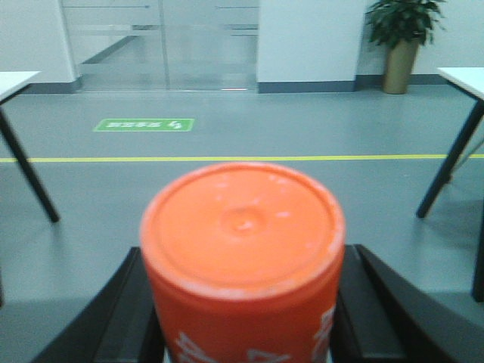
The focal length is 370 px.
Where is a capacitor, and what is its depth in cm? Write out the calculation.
Location: (242, 227)
Edge pixels: (144, 262), (342, 262)
Size in pixels = 342 - 144 = 198 px
Actual size: about 4.2 cm
Depth = focal length * actual size / size in pixels = 370 * 4.2 / 198 = 7.8 cm
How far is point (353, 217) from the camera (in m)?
1.807
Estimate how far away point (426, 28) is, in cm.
333.9
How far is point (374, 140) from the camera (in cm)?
259.4
